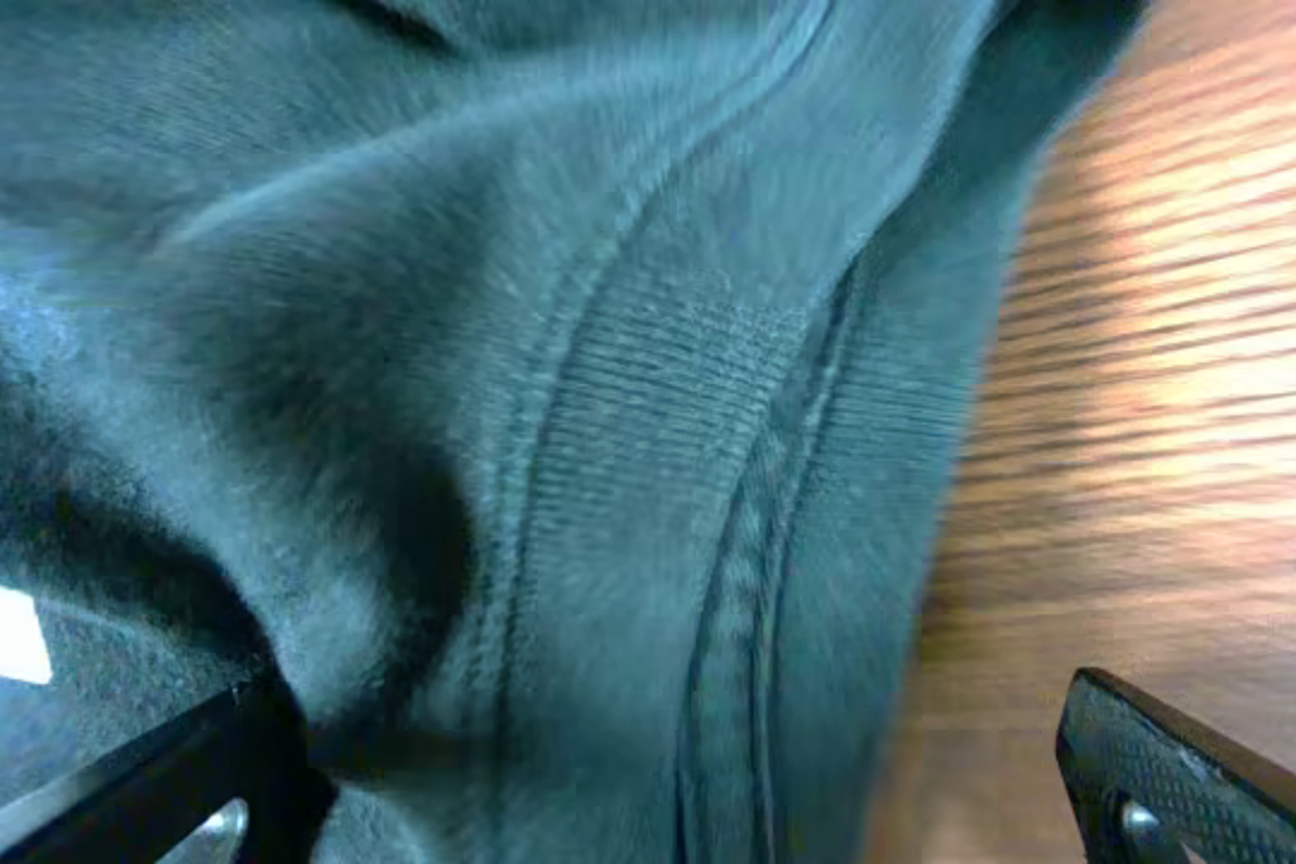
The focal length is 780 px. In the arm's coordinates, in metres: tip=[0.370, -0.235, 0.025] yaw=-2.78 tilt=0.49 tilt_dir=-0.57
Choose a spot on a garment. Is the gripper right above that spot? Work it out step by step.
Garment: at (459, 303)
Going straight down, the gripper lands at: (727, 653)
Gap right in the picture: about -0.039 m
Gap up in the picture: about 0.051 m
Picture right, in the arm's axes = (cos(yaw), sin(yaw)) = (cos(-2.78), sin(-2.78)) = (-0.935, -0.354)
Picture up, in the arm's axes = (-sin(yaw), cos(yaw)) = (0.354, -0.935)
Move = gap right * picture right + gap up * picture up = -0.039 * (-0.935, -0.354) + 0.051 * (0.354, -0.935) = (0.055, -0.034) m
New position = tip + move = (0.370, -0.235) + (0.055, -0.034) = (0.425, -0.269) m
Distance to move = sqrt(0.055^2 + (-0.034)^2) = 0.065 m
Lined up (within 0.02 m)? 0.065 >= 0.02, so no
